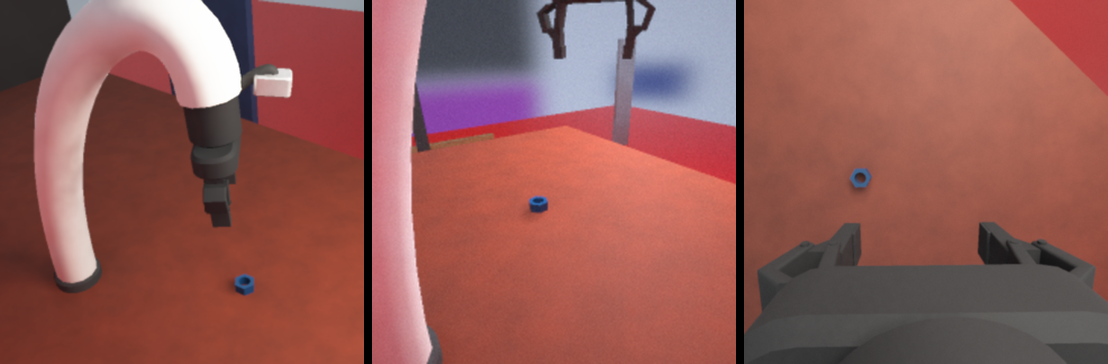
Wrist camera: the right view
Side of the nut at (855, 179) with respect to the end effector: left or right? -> Left.
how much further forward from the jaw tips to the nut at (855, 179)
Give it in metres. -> About 0.242 meters.
